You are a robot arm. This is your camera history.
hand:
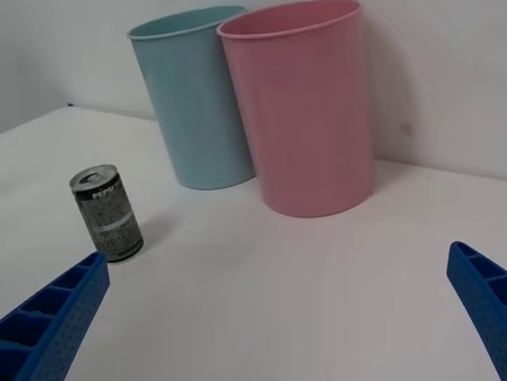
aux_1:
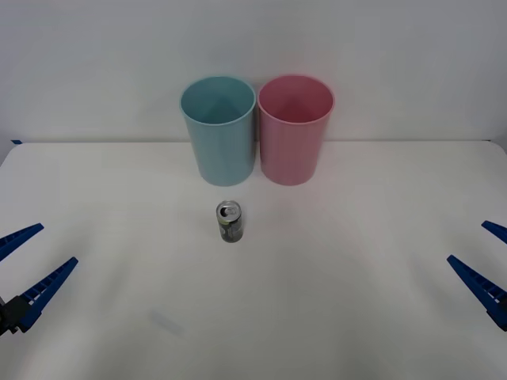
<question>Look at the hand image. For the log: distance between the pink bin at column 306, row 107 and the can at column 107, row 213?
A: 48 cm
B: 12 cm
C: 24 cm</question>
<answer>C</answer>
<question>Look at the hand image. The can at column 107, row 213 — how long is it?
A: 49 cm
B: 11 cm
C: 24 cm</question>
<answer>B</answer>
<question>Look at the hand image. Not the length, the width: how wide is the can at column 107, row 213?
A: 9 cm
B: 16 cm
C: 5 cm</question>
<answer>C</answer>
